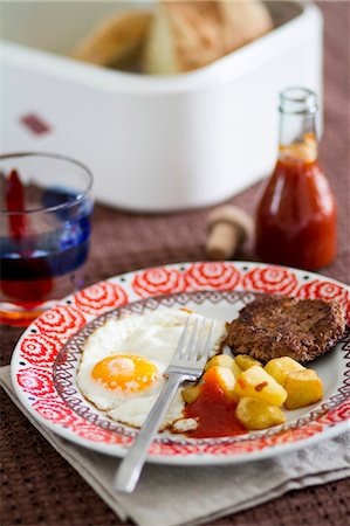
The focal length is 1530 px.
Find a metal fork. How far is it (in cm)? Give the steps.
Location: (175, 376)
Edges: (118, 489), (205, 320)
Size in the image = sqrt((205 - 118)**2 + (489 - 320)**2) = 190 px
Actual size ~ 13.1 cm
Distance from the camera = focal length * actual size / size in the image = 1530 * 13.1 / 190 = 105.5 cm
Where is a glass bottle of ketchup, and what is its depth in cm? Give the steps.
Location: (296, 193)
Edges: (296, 265), (299, 88)
Size in the image = sqrt((299 - 296)**2 + (265 - 88)**2) = 177 px
Actual size ~ 14.9 cm
Distance from the camera = focal length * actual size / size in the image = 1530 * 14.9 / 177 = 128.8 cm
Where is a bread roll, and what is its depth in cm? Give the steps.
Location: (115, 39)
Edges: (77, 59), (151, 16)
Size in the image = sqrt((151 - 77)**2 + (59 - 16)**2) = 86 px
Actual size ~ 8.4 cm
Distance from the camera = focal length * actual size / size in the image = 1530 * 8.4 / 86 = 149.4 cm
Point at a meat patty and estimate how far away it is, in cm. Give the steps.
Location: (286, 329)
Edges: (227, 333), (344, 323)
Size in the image = sqrt((344 - 227)**2 + (333 - 323)**2) = 117 px
Actual size ~ 8.4 cm
Distance from the camera = focal length * actual size / size in the image = 1530 * 8.4 / 117 = 109.8 cm
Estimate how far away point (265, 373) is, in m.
1.032
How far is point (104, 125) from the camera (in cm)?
138.4
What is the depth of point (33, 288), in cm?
121.3
